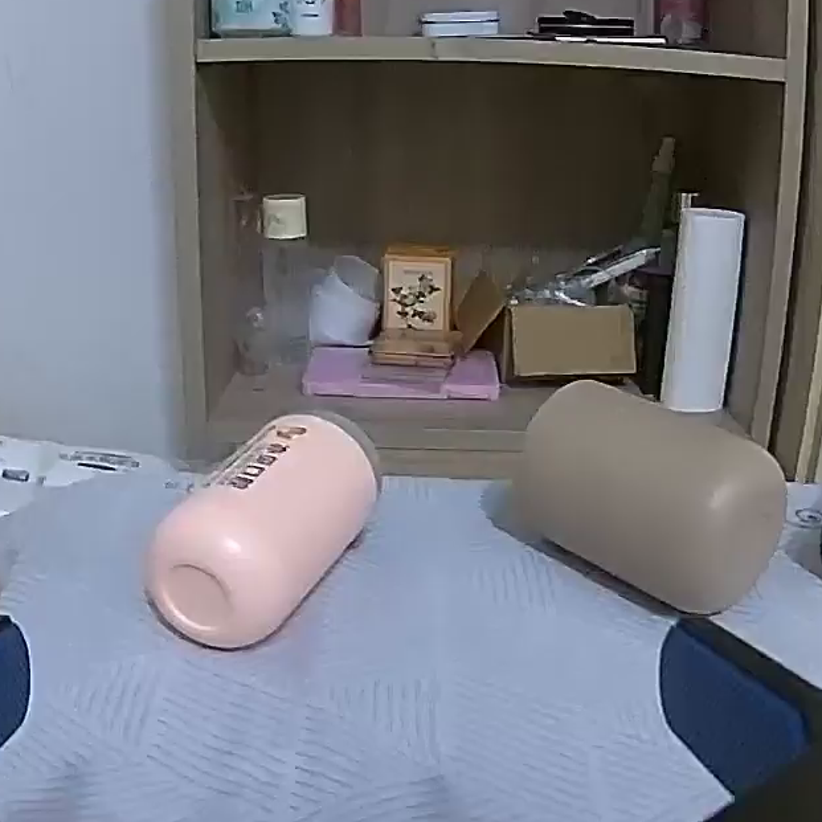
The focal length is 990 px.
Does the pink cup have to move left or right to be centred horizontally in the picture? right
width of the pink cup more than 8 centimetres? no
